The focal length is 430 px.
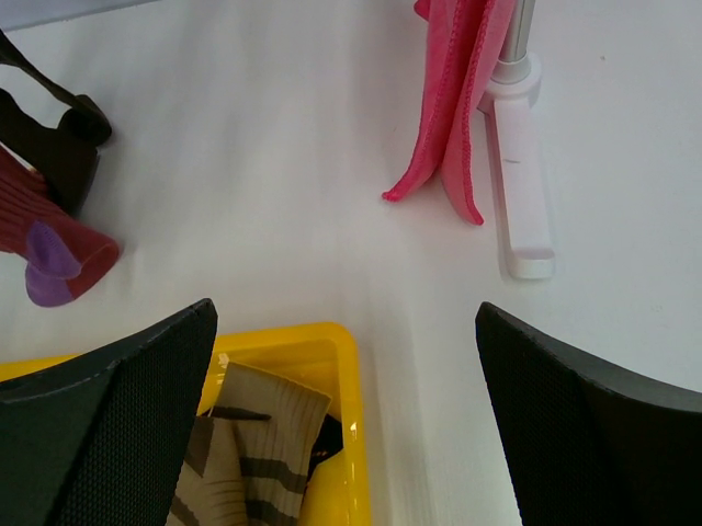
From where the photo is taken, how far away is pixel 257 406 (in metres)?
0.281

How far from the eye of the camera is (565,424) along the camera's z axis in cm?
8.9

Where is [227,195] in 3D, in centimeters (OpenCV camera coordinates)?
(-11.4, -6.1, 39.3)

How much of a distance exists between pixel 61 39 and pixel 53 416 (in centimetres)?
62.5

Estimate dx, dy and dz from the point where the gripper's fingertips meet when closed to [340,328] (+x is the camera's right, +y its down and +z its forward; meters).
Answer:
(-0.005, 0.023, 0.118)

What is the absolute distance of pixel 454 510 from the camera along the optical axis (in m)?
0.272

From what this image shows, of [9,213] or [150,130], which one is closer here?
[9,213]

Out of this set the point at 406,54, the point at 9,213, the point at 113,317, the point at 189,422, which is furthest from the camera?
the point at 406,54

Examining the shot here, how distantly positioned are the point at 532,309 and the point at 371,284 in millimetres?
120

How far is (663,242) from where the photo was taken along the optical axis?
31.1cm

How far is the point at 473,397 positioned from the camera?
295 mm

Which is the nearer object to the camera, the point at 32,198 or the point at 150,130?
the point at 32,198

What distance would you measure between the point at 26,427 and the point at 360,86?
0.405 metres

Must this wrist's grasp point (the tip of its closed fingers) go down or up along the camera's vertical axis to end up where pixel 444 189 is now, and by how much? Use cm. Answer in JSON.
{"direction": "up", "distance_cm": 7.8}

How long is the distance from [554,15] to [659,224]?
228mm

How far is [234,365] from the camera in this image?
291 millimetres

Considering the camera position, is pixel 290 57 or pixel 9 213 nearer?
pixel 9 213

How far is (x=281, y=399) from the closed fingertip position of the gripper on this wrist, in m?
0.153

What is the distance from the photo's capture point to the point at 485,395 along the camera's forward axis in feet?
0.966

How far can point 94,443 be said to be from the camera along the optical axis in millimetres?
81

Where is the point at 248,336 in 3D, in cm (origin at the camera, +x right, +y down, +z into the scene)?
(-6.7, 4.8, 27.5)

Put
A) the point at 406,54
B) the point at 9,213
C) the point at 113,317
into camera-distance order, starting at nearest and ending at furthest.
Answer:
the point at 9,213
the point at 113,317
the point at 406,54

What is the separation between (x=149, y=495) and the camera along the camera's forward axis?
0.103 metres

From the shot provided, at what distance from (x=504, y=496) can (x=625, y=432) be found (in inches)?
9.46

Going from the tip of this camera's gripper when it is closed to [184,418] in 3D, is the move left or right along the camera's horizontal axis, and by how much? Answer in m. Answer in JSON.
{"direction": "left", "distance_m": 0.046}

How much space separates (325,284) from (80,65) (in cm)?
41.8

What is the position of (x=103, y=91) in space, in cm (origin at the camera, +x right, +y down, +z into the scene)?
(-27.8, -19.1, 47.5)
